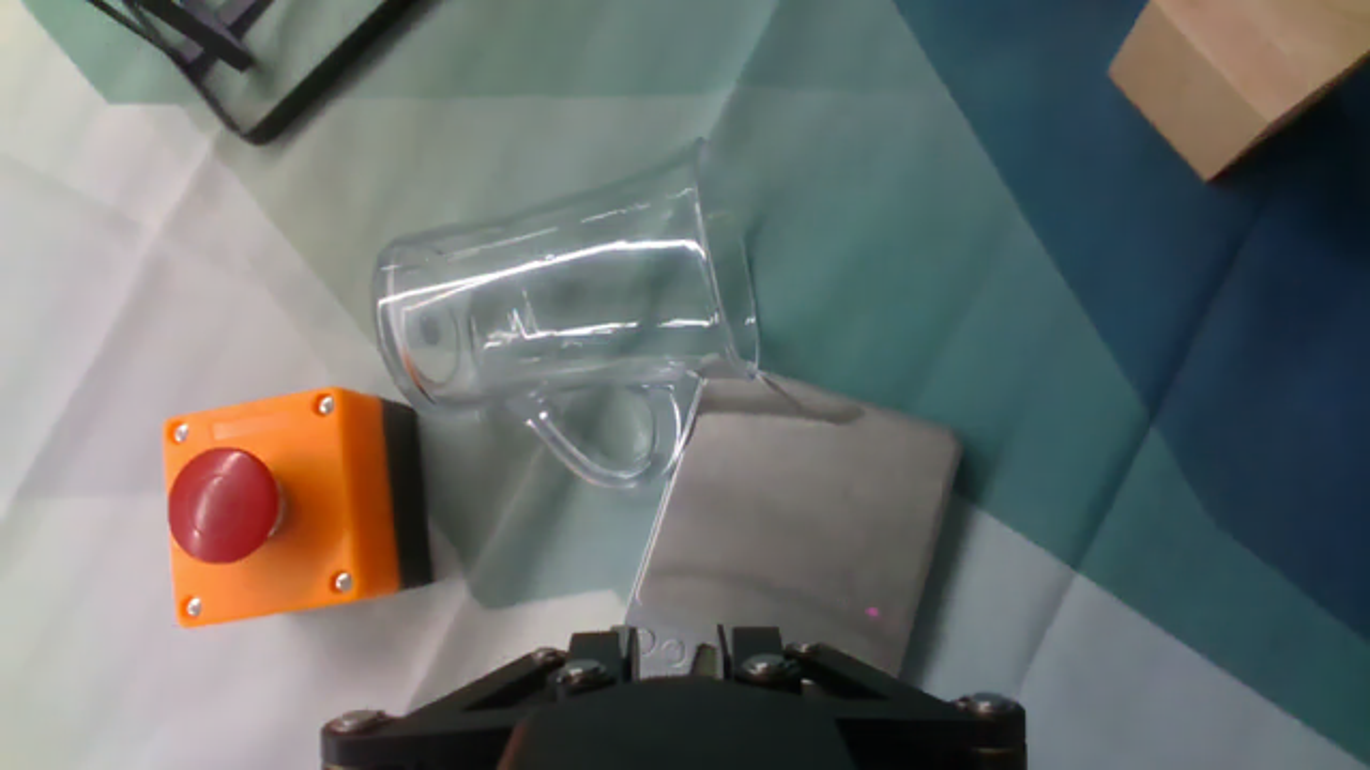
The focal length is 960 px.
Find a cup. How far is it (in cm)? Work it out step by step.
Location: (559, 300)
Opposite edges: (410, 397), (750, 287)
Apparent size = √((750 - 410)² + (397 - 287)²) = 357 px
Physical size ≈ 14.2 cm
Distance from the camera = focal length · physical size / apparent size = 960 · 14.2 / 357 = 38.2 cm
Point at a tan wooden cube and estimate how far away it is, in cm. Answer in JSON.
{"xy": [1225, 65], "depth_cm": 32.2}
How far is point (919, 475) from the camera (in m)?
0.36
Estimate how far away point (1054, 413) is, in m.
0.37
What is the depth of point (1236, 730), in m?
0.35
